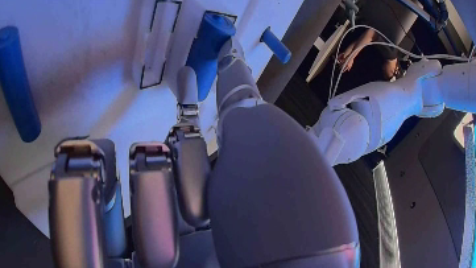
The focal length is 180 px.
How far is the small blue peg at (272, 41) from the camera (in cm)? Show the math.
Actual size ~ 4.3 cm
Opposite edges: (263, 32), (289, 58)
Apparent size = sqrt((289 - 263)**2 + (58 - 32)**2) = 37 px
Depth = focal length * actual size / apparent size = 180 * 4.3 / 37 = 20.9 cm
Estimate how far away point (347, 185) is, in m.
1.72
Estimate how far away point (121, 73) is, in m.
0.11
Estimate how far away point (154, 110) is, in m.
0.17
